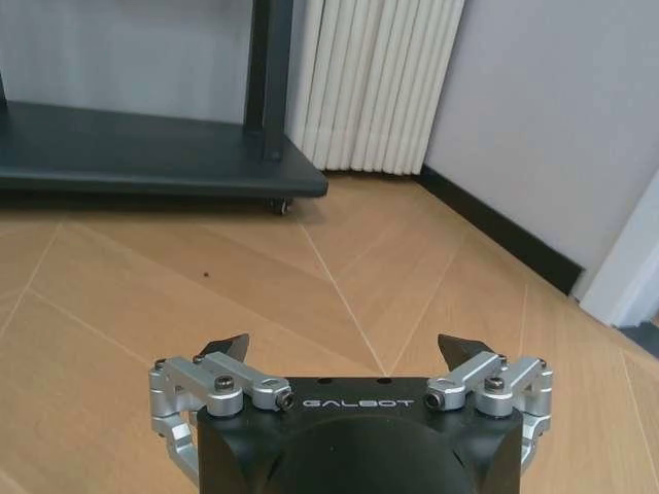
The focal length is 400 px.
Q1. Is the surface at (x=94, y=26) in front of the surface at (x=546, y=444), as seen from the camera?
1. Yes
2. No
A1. 2

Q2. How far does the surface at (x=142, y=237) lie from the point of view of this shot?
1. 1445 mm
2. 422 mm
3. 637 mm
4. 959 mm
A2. 3

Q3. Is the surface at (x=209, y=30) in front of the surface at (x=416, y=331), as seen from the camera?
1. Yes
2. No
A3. 2

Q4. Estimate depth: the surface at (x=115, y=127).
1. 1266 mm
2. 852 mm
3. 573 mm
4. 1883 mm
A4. 2

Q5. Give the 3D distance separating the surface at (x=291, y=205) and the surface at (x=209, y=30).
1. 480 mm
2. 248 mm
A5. 1

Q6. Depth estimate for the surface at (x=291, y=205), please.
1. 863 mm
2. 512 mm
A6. 1

